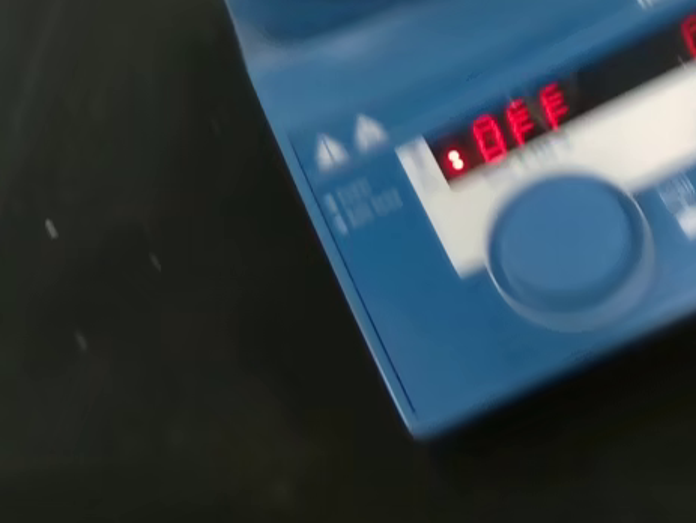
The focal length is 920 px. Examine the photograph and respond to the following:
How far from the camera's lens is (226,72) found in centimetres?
39.1

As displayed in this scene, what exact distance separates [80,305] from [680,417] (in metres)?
0.215

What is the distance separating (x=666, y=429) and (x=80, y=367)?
19.9 centimetres

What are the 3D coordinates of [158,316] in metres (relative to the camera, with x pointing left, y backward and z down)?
(0.067, -0.333, 0.020)

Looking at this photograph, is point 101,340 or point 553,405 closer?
point 553,405

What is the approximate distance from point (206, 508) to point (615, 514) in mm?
122

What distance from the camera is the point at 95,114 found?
0.404 meters

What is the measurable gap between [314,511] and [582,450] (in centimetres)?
8.1

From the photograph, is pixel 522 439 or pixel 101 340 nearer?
pixel 522 439

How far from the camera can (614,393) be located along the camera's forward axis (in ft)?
0.872

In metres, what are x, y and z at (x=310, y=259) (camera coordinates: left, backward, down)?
(0.013, -0.324, -0.001)

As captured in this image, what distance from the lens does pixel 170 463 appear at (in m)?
0.300

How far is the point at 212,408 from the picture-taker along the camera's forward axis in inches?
12.03

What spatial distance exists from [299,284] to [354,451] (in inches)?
2.57

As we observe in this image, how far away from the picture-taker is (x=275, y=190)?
1.140 ft

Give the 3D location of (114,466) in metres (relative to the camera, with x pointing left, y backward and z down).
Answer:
(0.075, -0.307, 0.067)

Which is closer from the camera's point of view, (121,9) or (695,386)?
(695,386)

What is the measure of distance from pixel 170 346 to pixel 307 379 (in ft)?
0.180

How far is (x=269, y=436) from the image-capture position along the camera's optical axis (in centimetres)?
29.4

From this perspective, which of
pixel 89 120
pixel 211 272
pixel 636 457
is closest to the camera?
pixel 636 457

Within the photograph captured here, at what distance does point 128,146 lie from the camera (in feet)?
1.268

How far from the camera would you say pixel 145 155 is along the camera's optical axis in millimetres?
381

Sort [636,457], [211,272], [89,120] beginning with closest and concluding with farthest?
[636,457] < [211,272] < [89,120]
